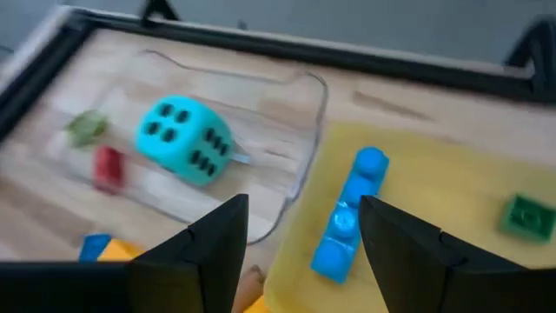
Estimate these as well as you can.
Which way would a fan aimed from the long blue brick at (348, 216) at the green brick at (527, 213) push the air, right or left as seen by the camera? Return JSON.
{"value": "right"}

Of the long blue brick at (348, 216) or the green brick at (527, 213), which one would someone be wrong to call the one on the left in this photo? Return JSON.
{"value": "the green brick"}

